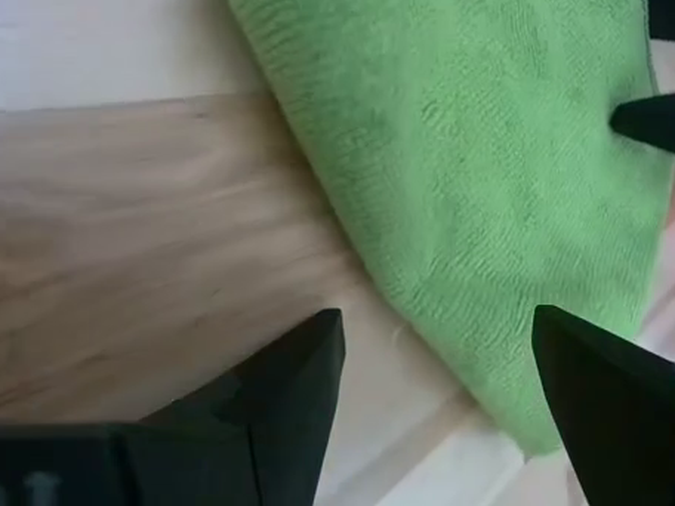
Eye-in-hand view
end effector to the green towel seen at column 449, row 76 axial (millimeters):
28
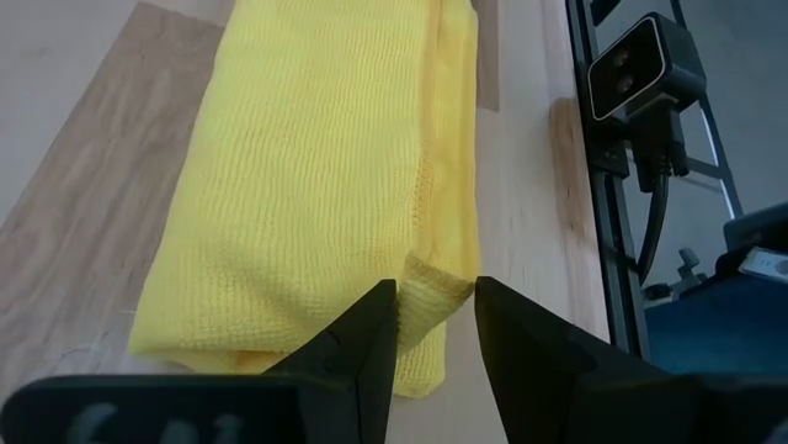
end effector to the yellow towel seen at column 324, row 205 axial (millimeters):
23
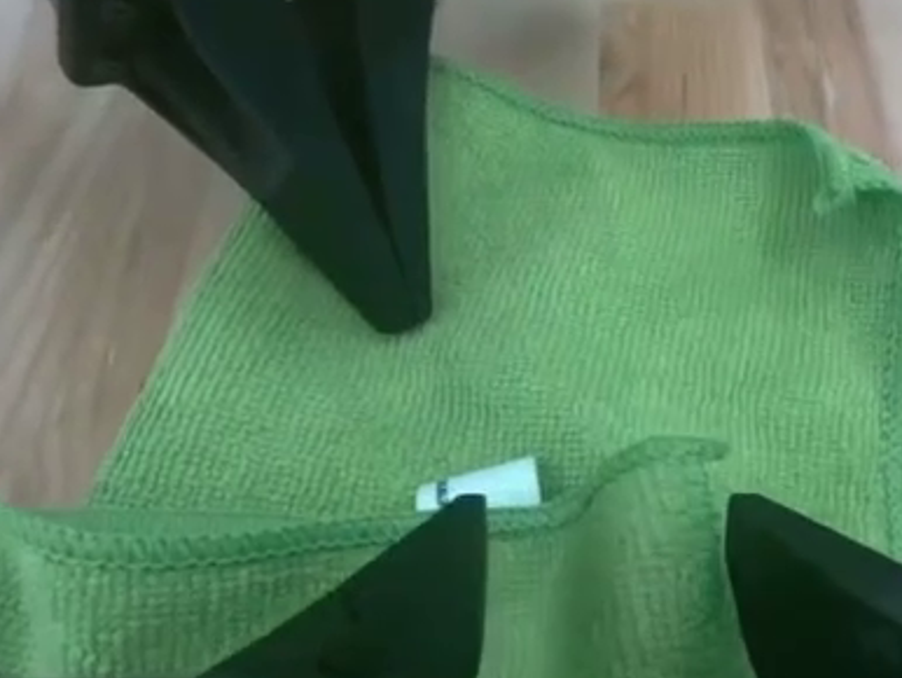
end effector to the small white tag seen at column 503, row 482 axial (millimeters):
29
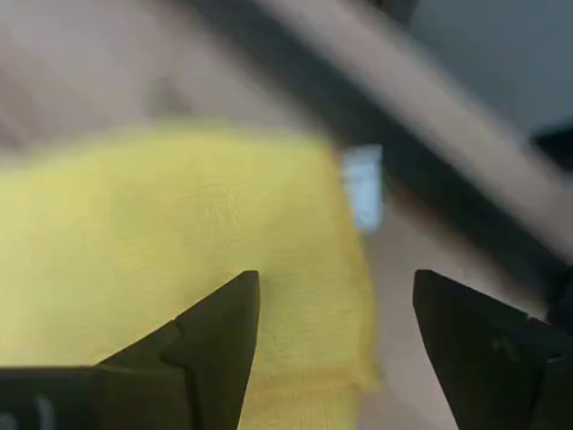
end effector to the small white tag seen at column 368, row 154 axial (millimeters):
68
